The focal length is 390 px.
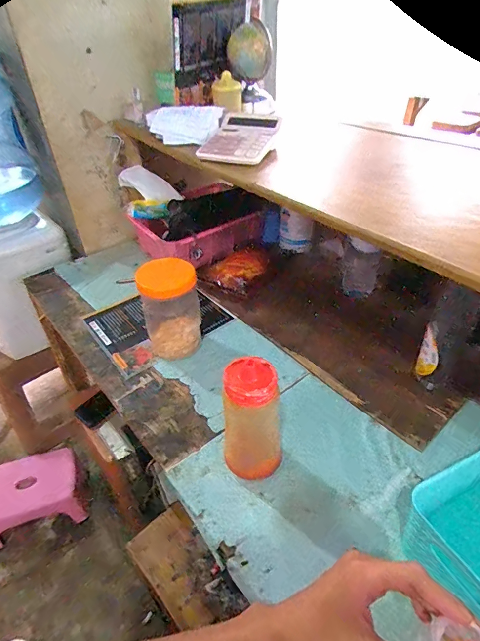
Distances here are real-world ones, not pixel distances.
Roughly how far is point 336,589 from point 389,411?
13.95 inches

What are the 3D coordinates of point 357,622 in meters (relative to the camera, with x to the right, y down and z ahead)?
(0.086, 0.221, 0.286)

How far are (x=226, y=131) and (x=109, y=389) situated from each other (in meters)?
0.52

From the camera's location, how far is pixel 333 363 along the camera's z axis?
68.8 cm

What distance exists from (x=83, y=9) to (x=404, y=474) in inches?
32.43

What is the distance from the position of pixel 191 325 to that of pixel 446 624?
1.798 feet

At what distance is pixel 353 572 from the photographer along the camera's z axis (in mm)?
295

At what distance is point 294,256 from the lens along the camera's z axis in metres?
0.94

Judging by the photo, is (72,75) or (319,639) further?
(72,75)

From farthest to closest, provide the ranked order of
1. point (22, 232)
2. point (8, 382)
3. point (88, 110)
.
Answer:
point (8, 382) > point (22, 232) > point (88, 110)

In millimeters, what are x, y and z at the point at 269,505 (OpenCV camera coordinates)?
(38, 241, 510)

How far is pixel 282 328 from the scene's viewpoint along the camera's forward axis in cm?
76.1

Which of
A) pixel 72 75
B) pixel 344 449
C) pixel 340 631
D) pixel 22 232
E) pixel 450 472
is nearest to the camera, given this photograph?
pixel 340 631

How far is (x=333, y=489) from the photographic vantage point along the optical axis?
1.701 ft

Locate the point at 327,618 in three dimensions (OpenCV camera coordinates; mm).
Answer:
(66, 223, 292)

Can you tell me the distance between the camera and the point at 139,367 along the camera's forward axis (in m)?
0.70

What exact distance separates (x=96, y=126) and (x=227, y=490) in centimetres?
76.3

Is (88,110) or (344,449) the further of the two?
(88,110)

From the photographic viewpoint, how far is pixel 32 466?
1236 mm

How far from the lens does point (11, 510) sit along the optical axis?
1192 millimetres

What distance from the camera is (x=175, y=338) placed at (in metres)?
0.72

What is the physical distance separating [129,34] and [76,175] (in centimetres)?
32.8

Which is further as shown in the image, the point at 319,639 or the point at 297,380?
the point at 297,380
